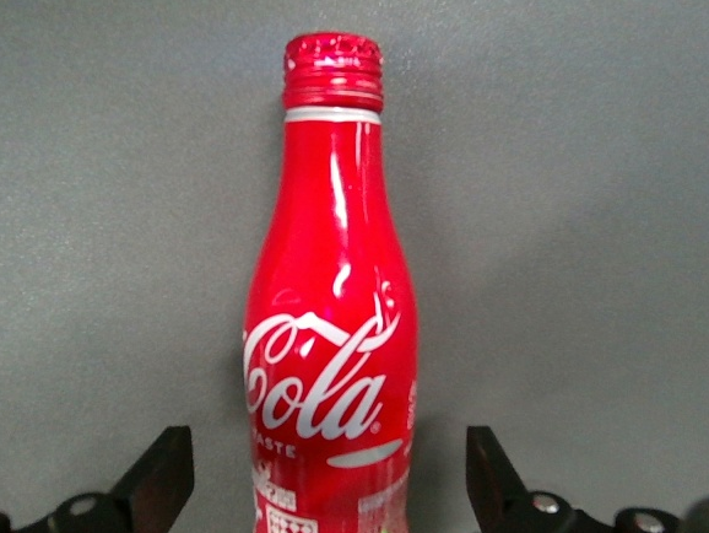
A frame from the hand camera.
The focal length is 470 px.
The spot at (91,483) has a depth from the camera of 170 millimetres.
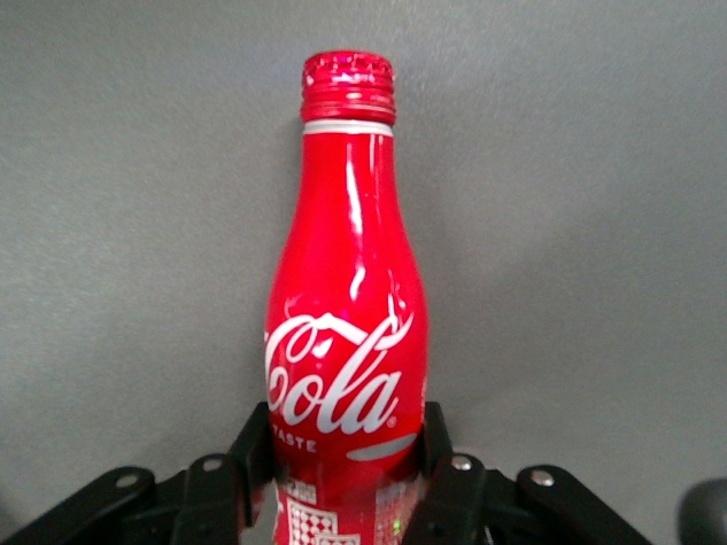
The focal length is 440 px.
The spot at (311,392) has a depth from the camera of 115 millimetres.
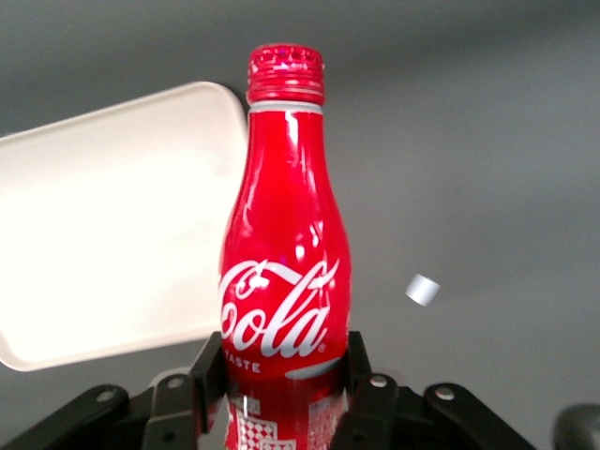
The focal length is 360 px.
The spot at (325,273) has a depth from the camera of 118 millimetres.
